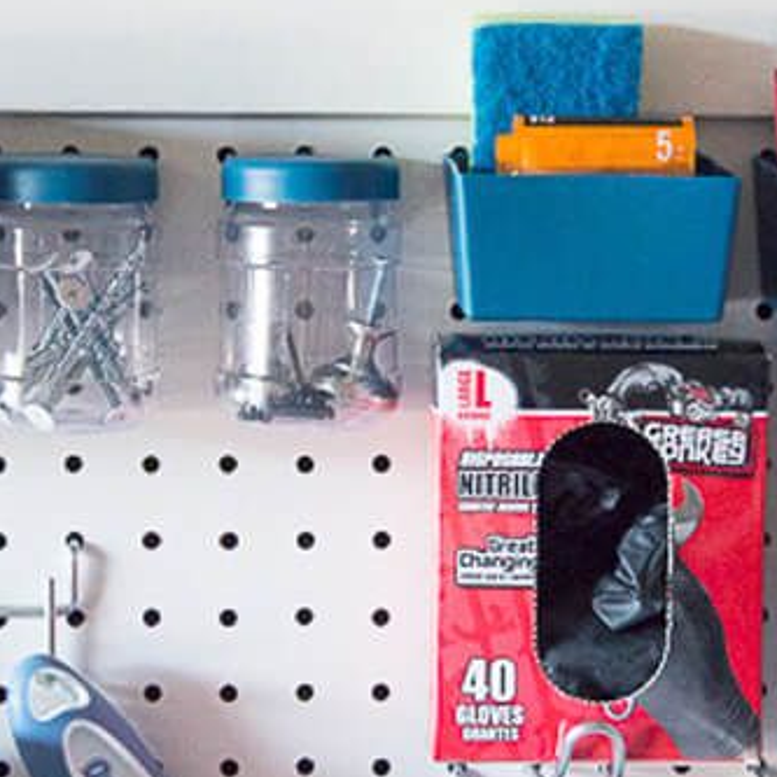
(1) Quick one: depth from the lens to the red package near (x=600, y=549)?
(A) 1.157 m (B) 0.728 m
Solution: A
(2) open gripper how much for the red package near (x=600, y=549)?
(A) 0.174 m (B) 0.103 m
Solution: B
